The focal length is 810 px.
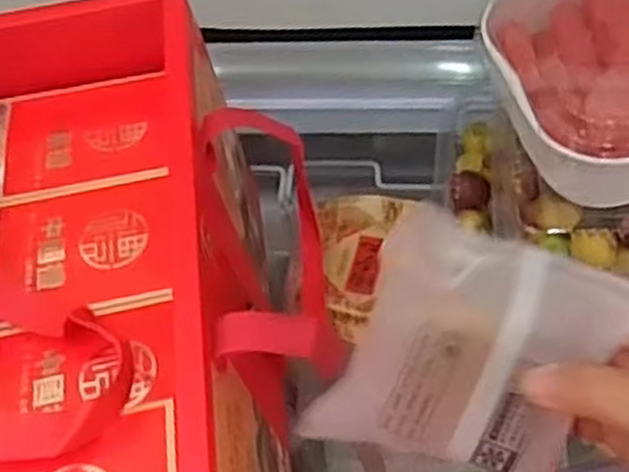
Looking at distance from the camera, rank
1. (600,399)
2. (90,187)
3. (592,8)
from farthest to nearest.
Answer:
(90,187) > (592,8) > (600,399)

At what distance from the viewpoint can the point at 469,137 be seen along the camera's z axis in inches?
25.59

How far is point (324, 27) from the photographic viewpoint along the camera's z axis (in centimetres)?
74.0

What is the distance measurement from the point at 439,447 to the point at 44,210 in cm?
32.8

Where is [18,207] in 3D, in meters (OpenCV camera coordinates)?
(-0.187, -0.018, 0.551)

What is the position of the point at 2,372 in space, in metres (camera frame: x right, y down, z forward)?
(-0.175, 0.078, 0.484)

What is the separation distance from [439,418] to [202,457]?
117 mm

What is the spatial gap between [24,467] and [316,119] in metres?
0.44

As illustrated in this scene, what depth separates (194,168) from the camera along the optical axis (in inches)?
18.73

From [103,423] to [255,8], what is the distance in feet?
1.53

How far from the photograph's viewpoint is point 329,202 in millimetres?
677

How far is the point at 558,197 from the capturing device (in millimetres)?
484

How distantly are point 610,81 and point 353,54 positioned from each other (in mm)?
512

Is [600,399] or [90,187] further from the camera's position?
[90,187]

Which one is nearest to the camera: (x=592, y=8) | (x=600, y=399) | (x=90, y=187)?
(x=600, y=399)

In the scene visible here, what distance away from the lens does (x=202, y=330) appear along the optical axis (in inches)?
16.37

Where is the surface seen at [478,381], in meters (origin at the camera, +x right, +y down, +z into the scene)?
(0.066, 0.059, 0.319)

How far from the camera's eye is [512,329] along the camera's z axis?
0.32m

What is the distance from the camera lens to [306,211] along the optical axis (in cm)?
57.9

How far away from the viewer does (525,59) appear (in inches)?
18.54

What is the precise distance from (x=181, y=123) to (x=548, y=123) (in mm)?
215

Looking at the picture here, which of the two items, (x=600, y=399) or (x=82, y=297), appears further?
(x=82, y=297)
